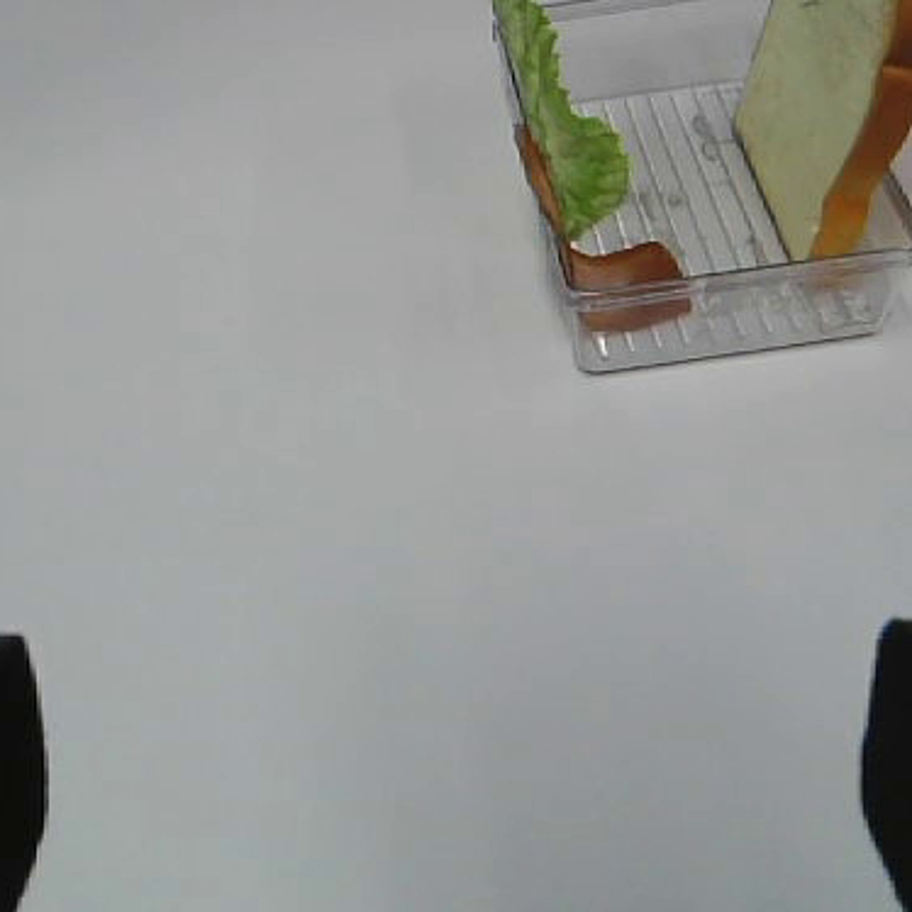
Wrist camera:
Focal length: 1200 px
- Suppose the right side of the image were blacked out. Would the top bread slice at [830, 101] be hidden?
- yes
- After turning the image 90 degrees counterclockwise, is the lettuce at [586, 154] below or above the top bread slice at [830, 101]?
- below
